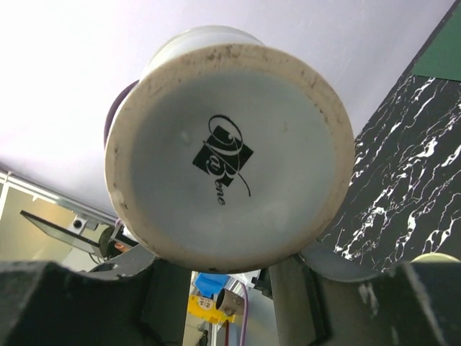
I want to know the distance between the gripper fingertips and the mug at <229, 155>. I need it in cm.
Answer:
About 7.4 cm.
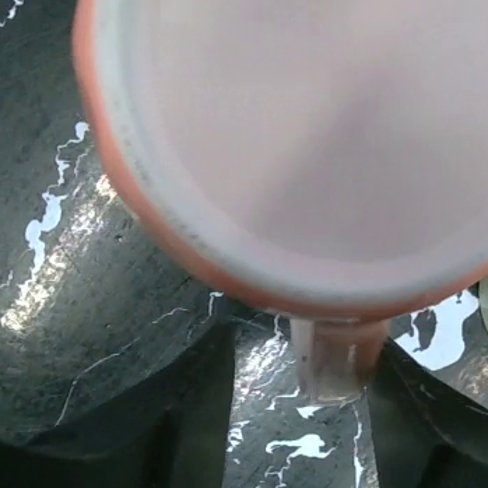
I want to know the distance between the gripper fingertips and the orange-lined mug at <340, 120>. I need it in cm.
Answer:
About 8.4 cm.
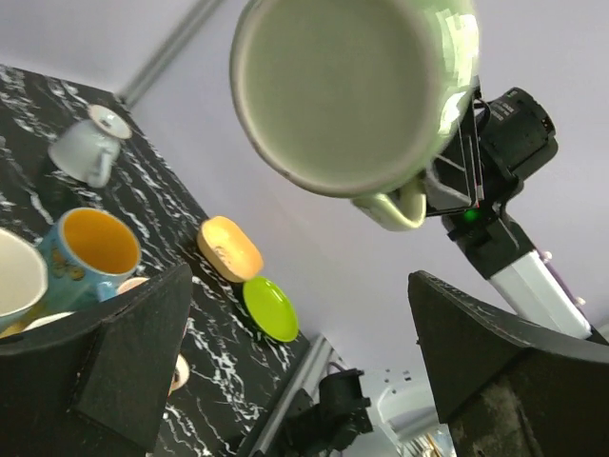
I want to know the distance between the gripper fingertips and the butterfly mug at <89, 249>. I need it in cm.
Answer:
About 34.5 cm.
